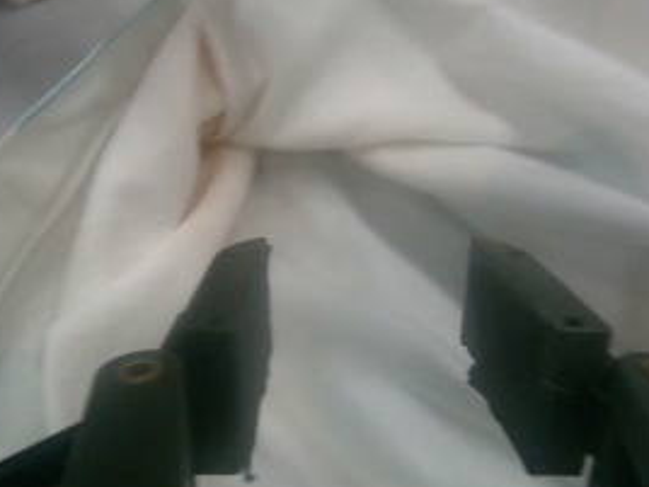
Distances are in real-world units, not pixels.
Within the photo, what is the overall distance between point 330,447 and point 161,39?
13.8 cm

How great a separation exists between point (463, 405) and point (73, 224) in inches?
5.32

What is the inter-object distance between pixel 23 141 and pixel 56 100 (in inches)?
0.59

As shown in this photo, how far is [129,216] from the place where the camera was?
0.151 metres

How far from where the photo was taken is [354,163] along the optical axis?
221 millimetres

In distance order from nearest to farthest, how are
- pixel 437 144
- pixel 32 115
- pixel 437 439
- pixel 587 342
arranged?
1. pixel 587 342
2. pixel 32 115
3. pixel 437 439
4. pixel 437 144

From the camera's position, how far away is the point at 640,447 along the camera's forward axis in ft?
0.190

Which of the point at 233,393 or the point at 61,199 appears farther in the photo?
the point at 61,199

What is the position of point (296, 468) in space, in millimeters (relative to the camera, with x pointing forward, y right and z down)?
(162, -9, 70)

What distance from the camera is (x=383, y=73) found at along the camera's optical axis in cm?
19.0

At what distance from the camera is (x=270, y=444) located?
166mm

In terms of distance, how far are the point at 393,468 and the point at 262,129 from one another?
0.120m

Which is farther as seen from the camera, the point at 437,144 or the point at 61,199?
the point at 437,144

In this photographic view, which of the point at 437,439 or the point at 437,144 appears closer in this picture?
the point at 437,439

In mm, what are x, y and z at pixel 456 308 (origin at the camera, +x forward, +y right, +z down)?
(186, 47, 23)

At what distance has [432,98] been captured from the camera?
0.191 metres

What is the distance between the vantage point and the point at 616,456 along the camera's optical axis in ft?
0.213

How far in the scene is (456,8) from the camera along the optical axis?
0.602 ft

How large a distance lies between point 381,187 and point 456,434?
0.100 metres

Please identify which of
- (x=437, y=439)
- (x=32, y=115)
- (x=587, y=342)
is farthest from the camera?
(x=437, y=439)

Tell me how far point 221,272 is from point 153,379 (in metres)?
0.029

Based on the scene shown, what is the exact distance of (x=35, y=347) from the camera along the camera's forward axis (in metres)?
0.182

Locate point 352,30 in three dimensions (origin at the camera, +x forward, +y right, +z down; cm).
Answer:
(18.4, 1.0, -7.4)
